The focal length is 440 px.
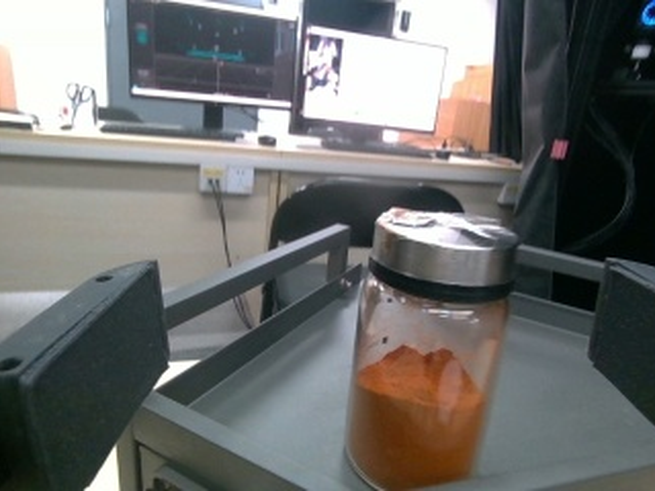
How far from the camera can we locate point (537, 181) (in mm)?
1466

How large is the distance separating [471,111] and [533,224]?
4.156 ft

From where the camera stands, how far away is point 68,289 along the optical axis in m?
1.438

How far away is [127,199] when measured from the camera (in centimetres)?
139.9

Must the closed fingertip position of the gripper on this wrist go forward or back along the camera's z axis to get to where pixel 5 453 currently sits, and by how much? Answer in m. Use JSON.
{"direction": "back", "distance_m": 0.054}

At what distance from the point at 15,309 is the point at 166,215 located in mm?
749

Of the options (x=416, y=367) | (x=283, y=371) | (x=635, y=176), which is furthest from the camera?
(x=635, y=176)

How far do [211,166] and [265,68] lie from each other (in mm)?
538

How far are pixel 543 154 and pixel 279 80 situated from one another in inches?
39.80

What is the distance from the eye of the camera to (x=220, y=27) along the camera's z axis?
1.634 m

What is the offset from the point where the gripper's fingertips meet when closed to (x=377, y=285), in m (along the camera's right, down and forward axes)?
(0.010, 0.010, 0.078)

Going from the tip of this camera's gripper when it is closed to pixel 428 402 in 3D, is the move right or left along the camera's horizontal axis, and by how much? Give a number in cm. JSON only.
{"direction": "right", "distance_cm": 3.0}

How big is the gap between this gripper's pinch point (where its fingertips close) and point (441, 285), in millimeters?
69

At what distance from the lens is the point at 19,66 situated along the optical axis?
318.0 cm

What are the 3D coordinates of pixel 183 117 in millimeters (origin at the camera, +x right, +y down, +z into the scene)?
(-638, -567, 1966)

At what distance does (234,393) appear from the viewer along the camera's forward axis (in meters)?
0.263

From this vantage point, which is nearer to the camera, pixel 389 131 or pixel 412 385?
pixel 412 385

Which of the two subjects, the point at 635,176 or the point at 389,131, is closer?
the point at 635,176

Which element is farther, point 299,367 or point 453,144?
point 453,144

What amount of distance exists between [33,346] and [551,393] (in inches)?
11.95

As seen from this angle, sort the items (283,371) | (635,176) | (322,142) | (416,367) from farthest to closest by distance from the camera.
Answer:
(322,142)
(635,176)
(283,371)
(416,367)

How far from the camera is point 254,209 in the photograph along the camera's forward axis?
1520 mm

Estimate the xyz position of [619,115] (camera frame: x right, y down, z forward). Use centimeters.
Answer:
(92.3, -41.2, 138.4)

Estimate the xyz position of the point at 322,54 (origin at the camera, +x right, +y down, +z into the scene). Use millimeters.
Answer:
(-19, -741, 1713)

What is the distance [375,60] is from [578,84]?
29.60 inches

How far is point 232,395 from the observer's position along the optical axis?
0.262 metres

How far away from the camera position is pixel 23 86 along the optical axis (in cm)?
321.9
